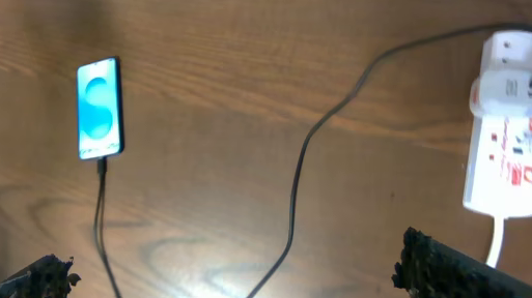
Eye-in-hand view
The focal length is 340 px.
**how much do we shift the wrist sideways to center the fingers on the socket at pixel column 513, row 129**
Maybe 31.2 centimetres right.

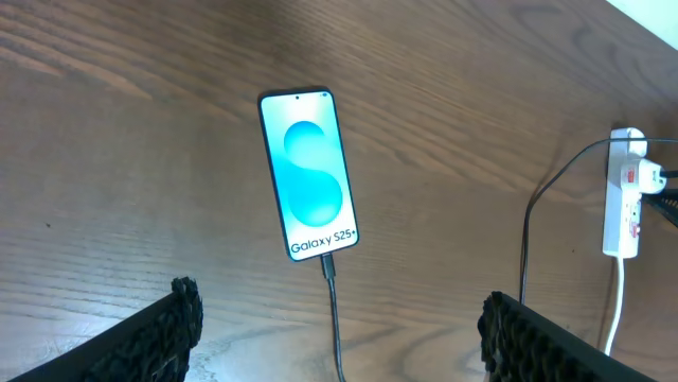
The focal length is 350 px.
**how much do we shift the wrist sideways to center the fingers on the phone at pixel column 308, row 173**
Maybe 3.1 centimetres left.

